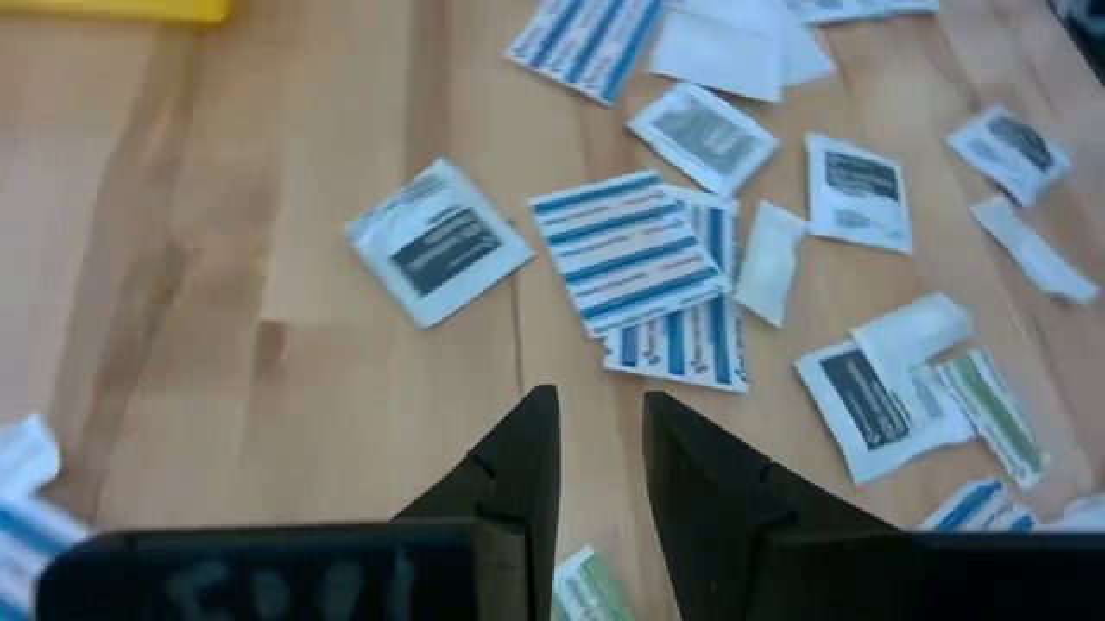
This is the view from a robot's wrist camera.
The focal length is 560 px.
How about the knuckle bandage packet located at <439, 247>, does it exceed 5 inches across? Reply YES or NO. NO
